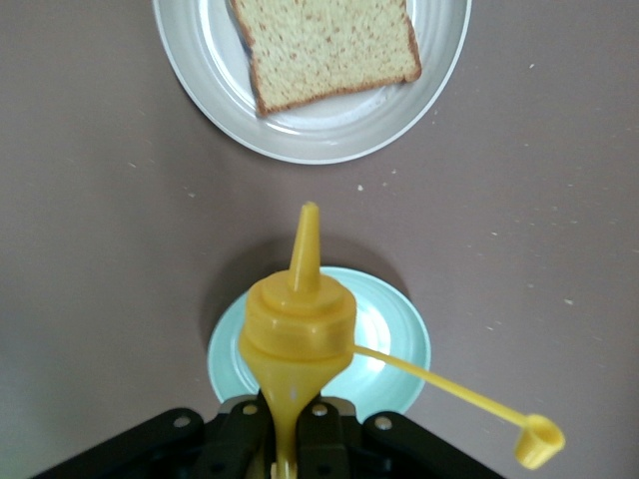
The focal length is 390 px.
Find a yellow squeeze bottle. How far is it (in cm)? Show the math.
Position in the image: (298, 331)
Endpoints: (275, 448), (319, 230)
Apparent size = √((319 − 275)² + (448 − 230)²) = 222 px
Actual size ≈ 7.2 cm
Distance from the camera = focal length × actual size ÷ apparent size = 390 × 7.2 ÷ 222 = 12.6 cm
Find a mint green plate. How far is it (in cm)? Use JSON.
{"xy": [389, 324], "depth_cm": 35.5}
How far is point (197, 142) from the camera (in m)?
0.295
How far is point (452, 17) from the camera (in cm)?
25.6
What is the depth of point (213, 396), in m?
0.384
